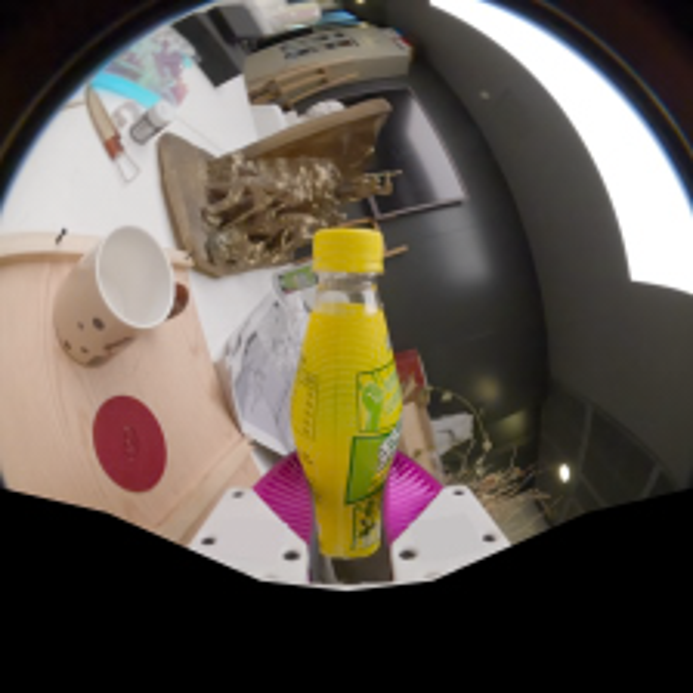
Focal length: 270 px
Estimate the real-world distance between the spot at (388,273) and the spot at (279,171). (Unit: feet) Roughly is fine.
Approximately 7 ft.
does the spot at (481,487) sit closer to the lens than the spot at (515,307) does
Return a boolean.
True
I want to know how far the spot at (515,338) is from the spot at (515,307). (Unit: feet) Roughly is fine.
Approximately 1 ft.
